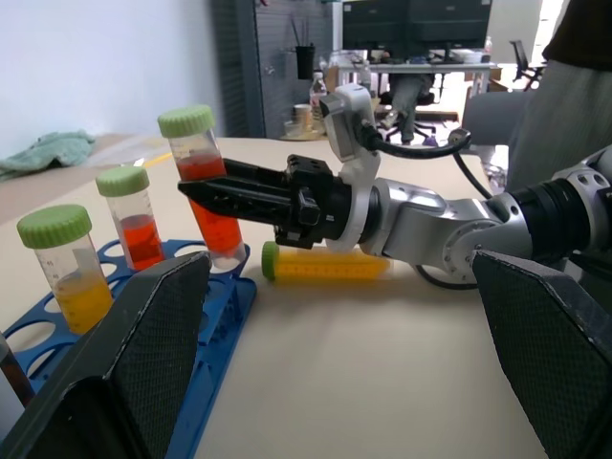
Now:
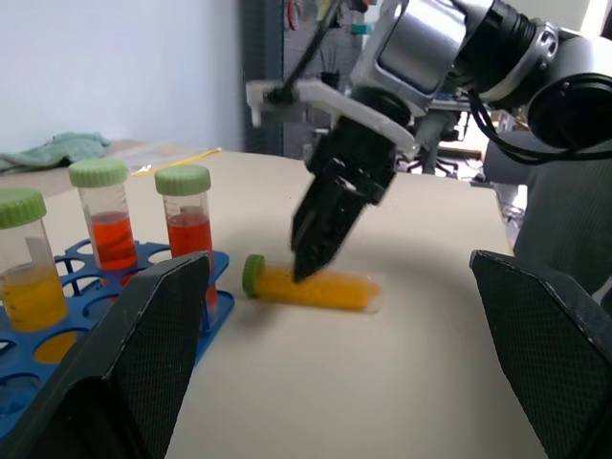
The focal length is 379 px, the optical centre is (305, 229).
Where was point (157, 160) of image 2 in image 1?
[148, 153]
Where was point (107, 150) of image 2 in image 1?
[94, 147]
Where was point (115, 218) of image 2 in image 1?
[143, 221]
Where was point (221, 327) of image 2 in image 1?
[249, 312]
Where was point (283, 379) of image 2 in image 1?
[314, 351]
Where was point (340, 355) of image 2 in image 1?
[361, 325]
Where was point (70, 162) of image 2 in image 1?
[61, 163]
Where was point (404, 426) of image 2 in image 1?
[426, 380]
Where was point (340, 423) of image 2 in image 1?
[371, 383]
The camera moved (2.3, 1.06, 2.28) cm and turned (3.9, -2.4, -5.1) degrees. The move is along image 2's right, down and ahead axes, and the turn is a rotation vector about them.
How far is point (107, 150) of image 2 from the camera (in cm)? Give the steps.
Match in image 1: (94, 147)
Lens distortion: small
With the camera's turn undone = (94, 147) rotated by (-3.9, 2.4, 5.1) degrees = (124, 158)
Shift in x = 124 - 107 = 17 px
Pixels from centre = 124 - 305 = -181 px
Depth = (focal length · move right - pixels from centre · move ahead) / shift = (379 · 2.3 - (-181) · 2.28) / 17 = (871.7 - (-412.68)) / 17 = 1284.38 / 17 = 75.6 cm
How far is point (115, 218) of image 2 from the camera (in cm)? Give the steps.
Match in image 1: (143, 221)
Lens distortion: small
With the camera's turn undone = (143, 221) rotated by (-3.9, 2.4, 5.1) degrees = (162, 233)
Shift in x = 162 - 115 = 47 px
Pixels from centre = 162 - 305 = -143 px
Depth = (focal length · move right - pixels from centre · move ahead) / shift = (379 · 2.3 - (-143) · 2.28) / 47 = (871.7 - (-326.04)) / 47 = 1197.74 / 47 = 25.5 cm
